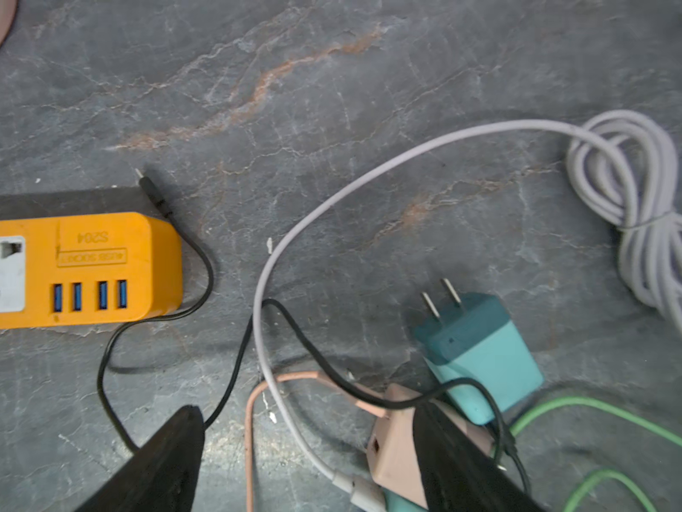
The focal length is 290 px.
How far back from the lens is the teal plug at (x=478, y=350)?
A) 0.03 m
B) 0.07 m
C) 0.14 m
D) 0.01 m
C
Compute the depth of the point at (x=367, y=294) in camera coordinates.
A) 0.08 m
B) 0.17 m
B
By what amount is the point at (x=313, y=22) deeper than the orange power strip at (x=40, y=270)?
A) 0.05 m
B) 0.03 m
A
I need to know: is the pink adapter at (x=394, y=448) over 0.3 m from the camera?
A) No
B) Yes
A
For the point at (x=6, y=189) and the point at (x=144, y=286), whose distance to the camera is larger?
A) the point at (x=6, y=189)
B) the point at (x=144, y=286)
A
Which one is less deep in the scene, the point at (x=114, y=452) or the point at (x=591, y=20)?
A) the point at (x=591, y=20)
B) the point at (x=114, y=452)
B
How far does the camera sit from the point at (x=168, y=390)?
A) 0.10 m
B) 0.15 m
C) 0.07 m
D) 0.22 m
B
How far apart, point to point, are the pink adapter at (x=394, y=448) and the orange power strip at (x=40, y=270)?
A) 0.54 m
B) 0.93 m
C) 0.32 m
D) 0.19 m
D
